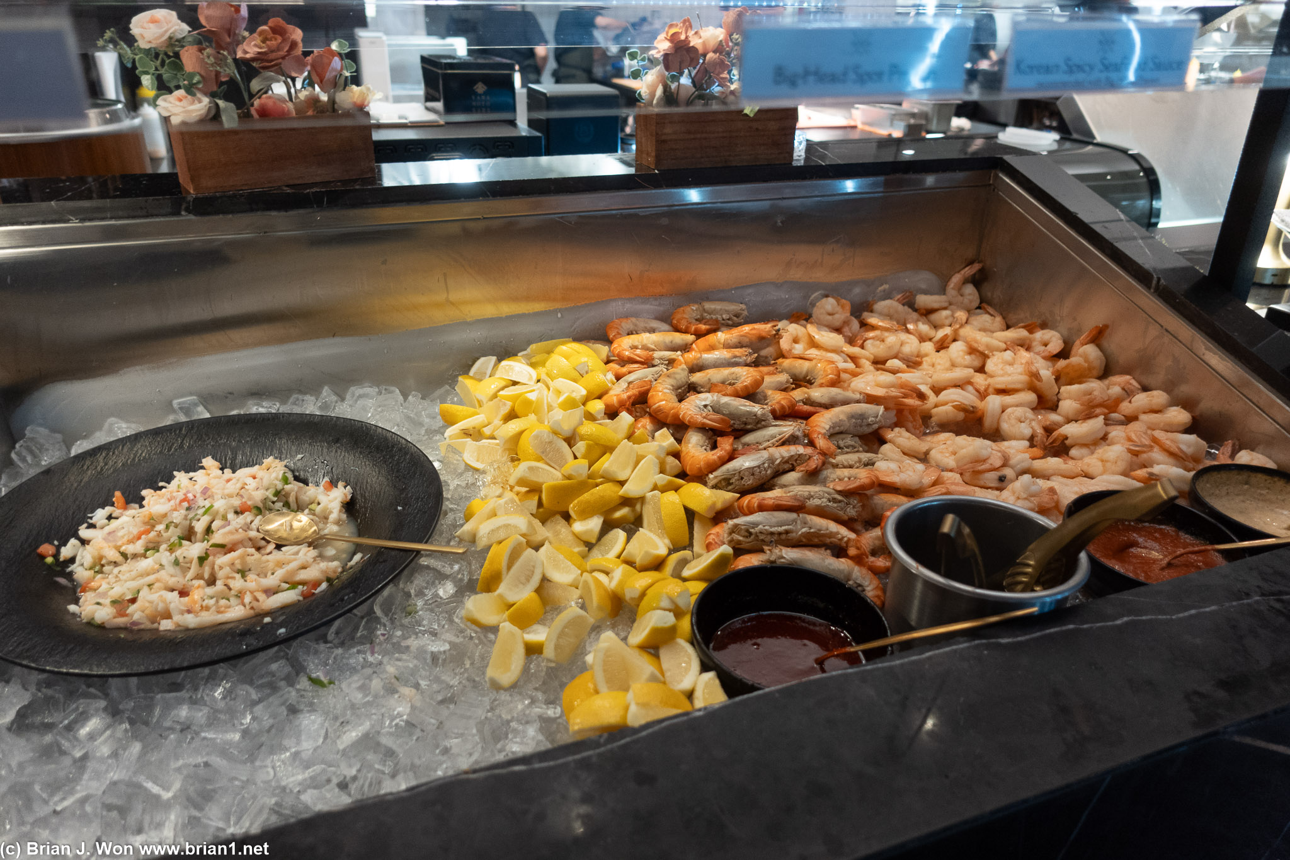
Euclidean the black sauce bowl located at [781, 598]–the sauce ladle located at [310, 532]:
410 mm
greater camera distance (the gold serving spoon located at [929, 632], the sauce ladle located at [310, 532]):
the sauce ladle
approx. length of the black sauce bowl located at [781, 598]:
144 mm
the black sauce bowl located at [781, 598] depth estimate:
746 mm
